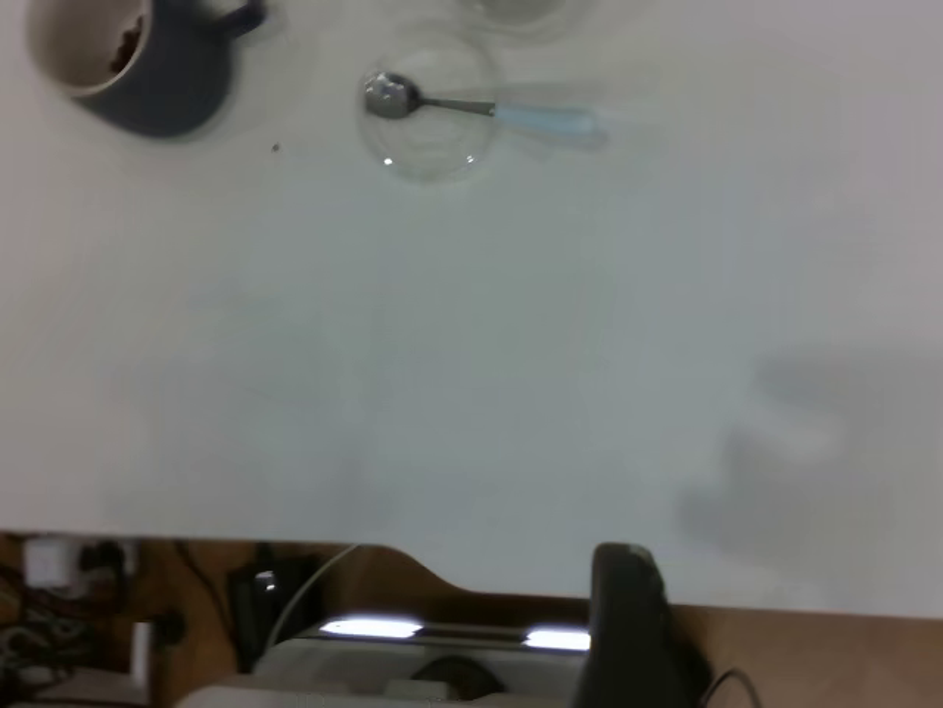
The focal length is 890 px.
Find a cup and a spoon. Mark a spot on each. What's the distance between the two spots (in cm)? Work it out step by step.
Cup: pixel (145, 62), depth ≈ 46.6 cm
Spoon: pixel (394, 96), depth ≈ 52.4 cm
Offset in the image plane ≈ 12.4 cm
Depth offset = 52.4 - 46.6 = 5.8 cm
Total distance = √(offset in the image plane² + depth offset²) = √(12.4² + 5.8²) = 13.7 cm
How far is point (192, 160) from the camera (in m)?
0.56
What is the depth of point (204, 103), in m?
0.52
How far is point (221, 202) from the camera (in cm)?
55.1
